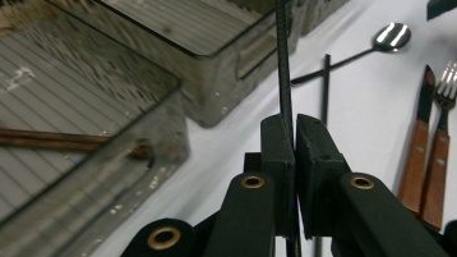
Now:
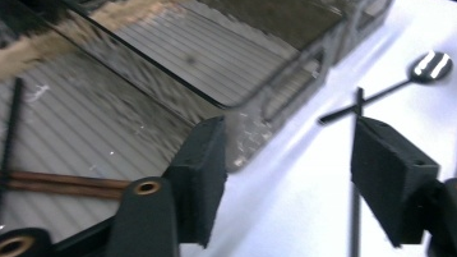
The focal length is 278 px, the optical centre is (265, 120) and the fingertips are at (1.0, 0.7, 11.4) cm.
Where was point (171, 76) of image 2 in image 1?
[150, 32]
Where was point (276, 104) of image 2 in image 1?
[248, 66]
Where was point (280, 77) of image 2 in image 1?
[250, 36]
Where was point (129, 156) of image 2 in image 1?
[110, 115]
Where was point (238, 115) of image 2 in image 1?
[212, 66]
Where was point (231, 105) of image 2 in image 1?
[205, 54]
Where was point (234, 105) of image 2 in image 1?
[208, 55]
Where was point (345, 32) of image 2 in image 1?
[312, 2]
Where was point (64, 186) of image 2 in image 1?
[47, 141]
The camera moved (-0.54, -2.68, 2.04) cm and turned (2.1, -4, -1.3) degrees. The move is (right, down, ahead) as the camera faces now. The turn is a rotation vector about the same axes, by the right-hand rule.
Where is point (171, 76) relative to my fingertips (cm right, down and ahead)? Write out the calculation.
Match in image 1: (150, 32)
Lens distortion: small
Without the rotation = (150, 32) rotated by (-2.1, 4, 1.3) degrees = (175, 43)
Shift in y = 43 - 76 = -33 px
Pixels from centre = 43 - 120 = -77 px
Depth = (focal length × move down - pixels from centre × move ahead) / shift = (278 × (-2.68) - (-77) × 2.04) / (-33) = (-745.04 - (-157.08)) / (-33) = -587.96 / (-33) = 17.8 cm
Right of the camera = (x - centre x) × depth / focal length = (171 - 265) × 17.8 / 278 = -6.0 cm
Down from the camera = (y - centre y) × depth / focal length = (76 - 120) × 17.8 / 278 = -2.8 cm
From the fingertips = (right, down, depth) - fingertips = (-6.0, -2.8, 17.8) - (1.0, 0.7, 11.4) = (-7.0, -3.5, 6.4) cm
Between the fingers? no
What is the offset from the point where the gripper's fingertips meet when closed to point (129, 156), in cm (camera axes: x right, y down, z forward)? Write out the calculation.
Match in image 1: (110, 115)
Lens distortion: small
Without the rotation = (110, 115) rotated by (-2.1, 4, 1.3) degrees = (135, 122)
Shift in y = 122 - 156 = -34 px
Pixels from centre = 122 - 120 = 2 px
Depth = (focal length × move down - pixels from centre × move ahead) / shift = (278 × (-2.68) - 2 × 2.04) / (-34) = (-745.04 - 4.08) / (-34) = -749.12 / (-34) = 22.0 cm
Right of the camera = (x - centre x) × depth / focal length = (129 - 265) × 22.0 / 278 = -10.8 cm
Down from the camera = (y - centre y) × depth / focal length = (156 - 120) × 22.0 / 278 = 2.8 cm
From the fingertips = (right, down, depth) - fingertips = (-10.8, 2.8, 22.0) - (1.0, 0.7, 11.4) = (-11.8, 2.1, 10.6) cm
Between the fingers? no
